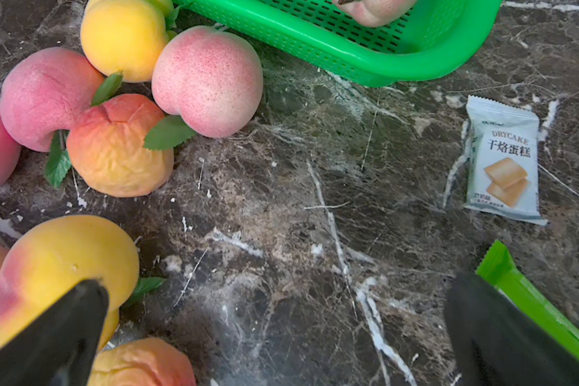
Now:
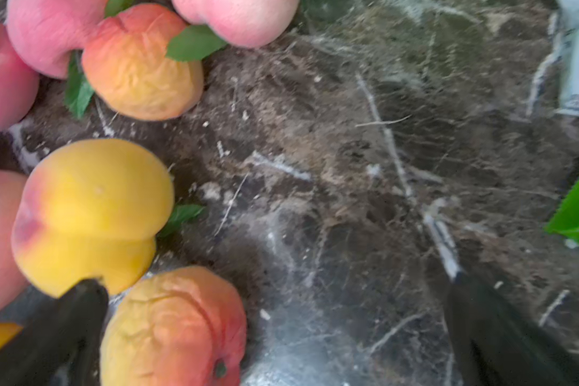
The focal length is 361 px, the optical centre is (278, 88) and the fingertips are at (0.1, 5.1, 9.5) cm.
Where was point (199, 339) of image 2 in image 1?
out of view
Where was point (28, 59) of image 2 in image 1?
[15, 136]
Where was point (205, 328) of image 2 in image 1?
out of view
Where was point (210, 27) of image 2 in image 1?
[183, 120]
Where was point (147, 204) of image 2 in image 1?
[116, 278]
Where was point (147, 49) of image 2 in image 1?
[127, 138]
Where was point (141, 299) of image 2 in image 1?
[103, 369]
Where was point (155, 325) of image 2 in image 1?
out of view
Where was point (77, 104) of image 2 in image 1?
[55, 175]
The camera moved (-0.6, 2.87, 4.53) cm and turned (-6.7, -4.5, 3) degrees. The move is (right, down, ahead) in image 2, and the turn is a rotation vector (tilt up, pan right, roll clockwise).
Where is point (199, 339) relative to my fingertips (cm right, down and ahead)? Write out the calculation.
Same point in image 1: out of view, so can't triangulate
Depth ≈ 16.7 cm
Right of the camera ≈ -3.7 cm
Down from the camera ≈ 10.8 cm
Offset = (right, down, depth) - fingertips = (-3.7, 10.8, 16.7) - (0.1, 5.1, 9.5) = (-3.8, 5.7, 7.2) cm
Is that point where the fingertips would close? no
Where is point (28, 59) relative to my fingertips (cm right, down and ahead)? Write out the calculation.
Same point in image 1: (15, 136)
Lens distortion: small, but non-square pixels can throw off triangulation
Depth ≈ 24.4 cm
Right of the camera ≈ -17.0 cm
Down from the camera ≈ -1.8 cm
Offset = (right, down, depth) - fingertips = (-17.0, -1.8, 24.4) - (0.1, 5.1, 9.5) = (-17.1, -6.9, 14.9) cm
Is that point where the fingertips would close? no
